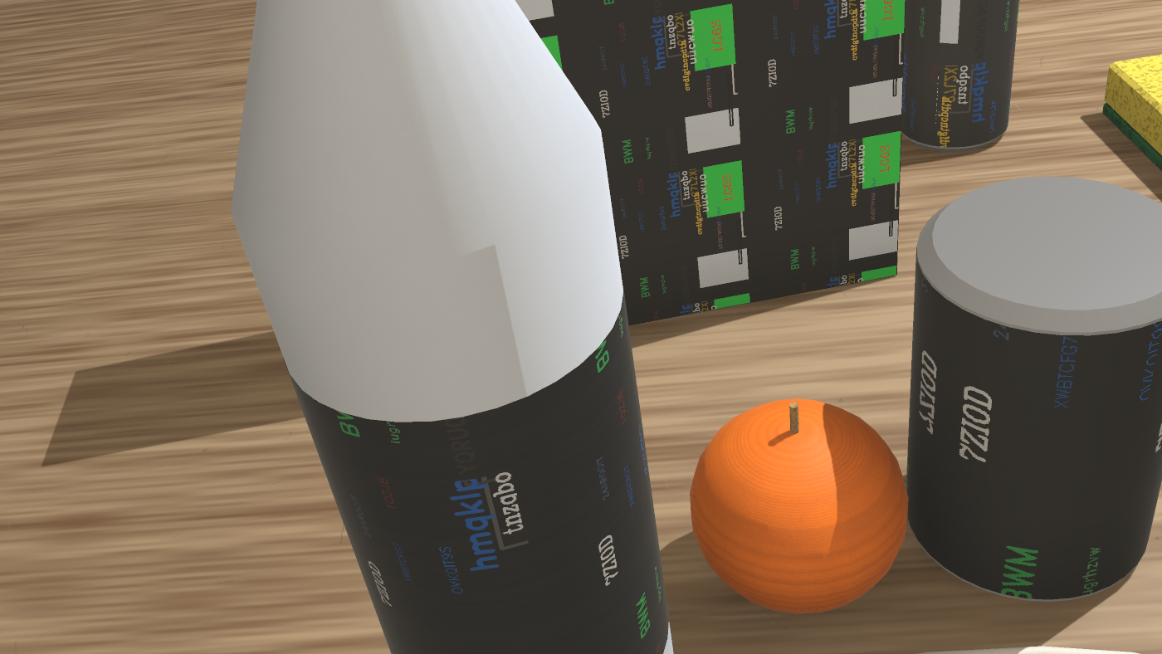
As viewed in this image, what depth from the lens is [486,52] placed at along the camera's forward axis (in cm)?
20.6

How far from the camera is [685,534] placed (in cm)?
39.7

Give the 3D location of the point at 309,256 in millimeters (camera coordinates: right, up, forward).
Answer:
(-49, 13, 210)

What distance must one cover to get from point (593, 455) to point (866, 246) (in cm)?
27.1

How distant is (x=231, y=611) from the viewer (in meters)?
0.397

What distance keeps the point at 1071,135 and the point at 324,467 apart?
0.448m

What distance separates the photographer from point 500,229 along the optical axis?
0.686ft

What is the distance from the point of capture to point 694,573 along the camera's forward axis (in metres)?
0.383

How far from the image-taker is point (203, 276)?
1.888 feet

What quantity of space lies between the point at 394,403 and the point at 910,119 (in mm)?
418

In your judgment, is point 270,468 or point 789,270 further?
point 789,270

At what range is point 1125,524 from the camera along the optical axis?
0.336 meters

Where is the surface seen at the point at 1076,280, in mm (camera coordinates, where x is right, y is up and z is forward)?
(128, 12, 301)

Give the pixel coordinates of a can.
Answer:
(1037, 386)

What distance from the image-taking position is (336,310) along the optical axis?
21.5cm

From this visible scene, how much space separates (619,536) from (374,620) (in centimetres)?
14.7

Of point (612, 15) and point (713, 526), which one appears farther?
point (612, 15)

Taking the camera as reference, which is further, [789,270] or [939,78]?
[939,78]
